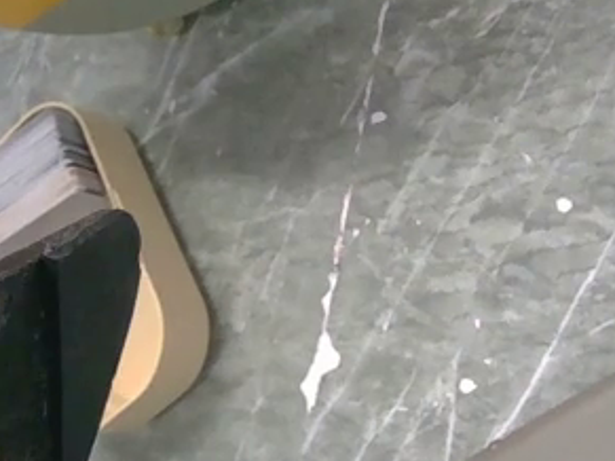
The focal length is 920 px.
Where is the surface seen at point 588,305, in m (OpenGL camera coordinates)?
(0.125, -0.033, -0.400)

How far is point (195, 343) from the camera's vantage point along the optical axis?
0.509 metres

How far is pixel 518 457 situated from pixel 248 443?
6.19 inches

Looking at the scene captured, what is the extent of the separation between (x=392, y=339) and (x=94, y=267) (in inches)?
12.92

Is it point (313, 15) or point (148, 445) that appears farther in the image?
point (148, 445)

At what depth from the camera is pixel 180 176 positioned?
54.9 cm

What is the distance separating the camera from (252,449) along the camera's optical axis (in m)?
0.498

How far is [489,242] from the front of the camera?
431 mm

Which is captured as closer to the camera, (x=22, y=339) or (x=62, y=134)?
(x=22, y=339)

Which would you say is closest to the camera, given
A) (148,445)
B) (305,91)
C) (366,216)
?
(366,216)

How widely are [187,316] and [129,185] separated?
0.084 meters

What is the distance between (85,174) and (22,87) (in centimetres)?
15.5

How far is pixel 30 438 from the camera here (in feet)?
0.396

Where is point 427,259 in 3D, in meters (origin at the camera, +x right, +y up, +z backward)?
(0.060, -0.014, -0.450)

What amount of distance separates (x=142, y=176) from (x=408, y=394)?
206mm

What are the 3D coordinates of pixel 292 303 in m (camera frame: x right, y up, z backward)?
(-0.006, -0.037, -0.494)

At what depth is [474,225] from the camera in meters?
0.437

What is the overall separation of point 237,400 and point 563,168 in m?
0.214

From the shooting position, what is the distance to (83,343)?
136mm

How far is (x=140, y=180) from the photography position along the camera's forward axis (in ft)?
1.783

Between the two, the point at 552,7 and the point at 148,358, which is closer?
the point at 552,7

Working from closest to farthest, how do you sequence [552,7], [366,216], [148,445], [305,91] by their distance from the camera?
[552,7] → [366,216] → [305,91] → [148,445]

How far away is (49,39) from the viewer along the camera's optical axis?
0.631 m
